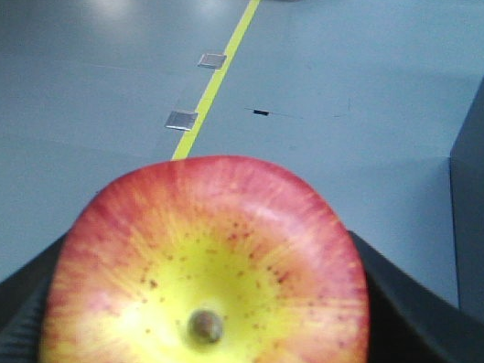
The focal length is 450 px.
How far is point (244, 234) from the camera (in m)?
0.09
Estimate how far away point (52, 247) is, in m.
0.11
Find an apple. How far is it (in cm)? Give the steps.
Pixel: (208, 268)
Opposite edges: (56, 268), (362, 268)
Size in the image = 362 − 56 = 306 px
Actual size ≈ 6.2 cm
Distance = focal length × actual size / size in the image = 450 × 6.2 / 306 = 9.1 cm
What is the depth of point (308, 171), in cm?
165.7
